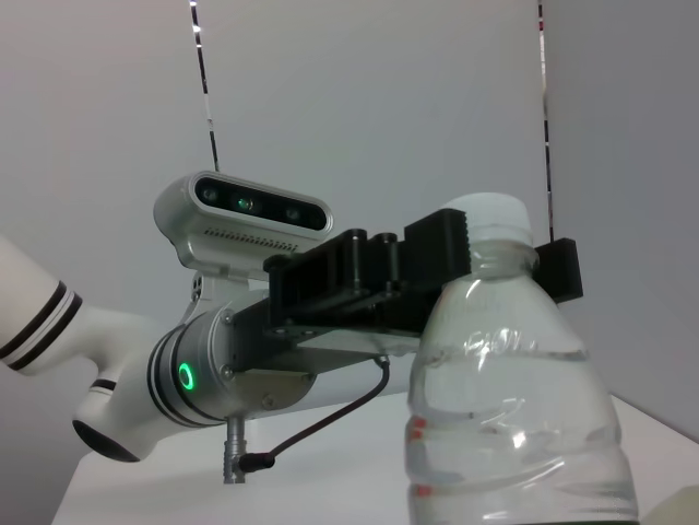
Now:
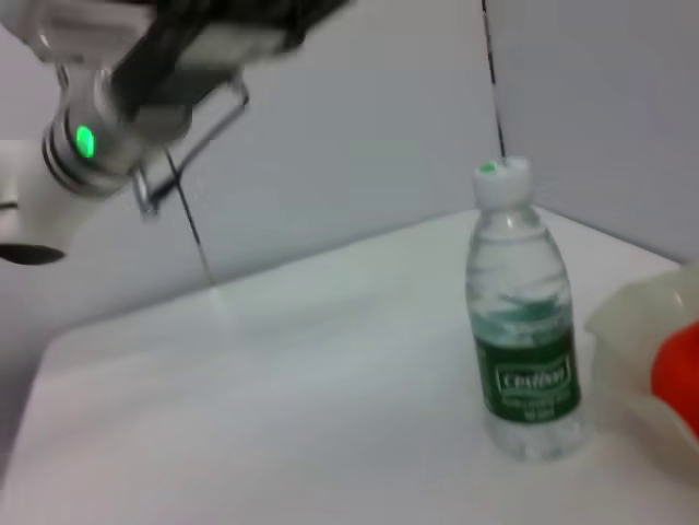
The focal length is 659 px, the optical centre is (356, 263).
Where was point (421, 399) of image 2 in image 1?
out of view
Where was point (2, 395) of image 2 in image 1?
[25, 502]
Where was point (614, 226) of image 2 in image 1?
[669, 416]
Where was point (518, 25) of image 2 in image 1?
[580, 205]
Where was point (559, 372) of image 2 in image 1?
out of view
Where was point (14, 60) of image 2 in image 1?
[108, 184]
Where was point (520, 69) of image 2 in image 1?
[579, 245]
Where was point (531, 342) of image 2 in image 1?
out of view
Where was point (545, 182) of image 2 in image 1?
[598, 357]
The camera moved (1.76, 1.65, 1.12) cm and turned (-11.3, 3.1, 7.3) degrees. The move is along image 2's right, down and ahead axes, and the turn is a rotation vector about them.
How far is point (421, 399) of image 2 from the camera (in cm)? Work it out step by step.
Same point in image 1: out of view, so can't triangulate
Depth by eye ≈ 49.0 cm
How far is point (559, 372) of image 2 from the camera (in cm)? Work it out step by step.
Same point in image 1: out of view, so can't triangulate
Depth by eye ≈ 38.3 cm
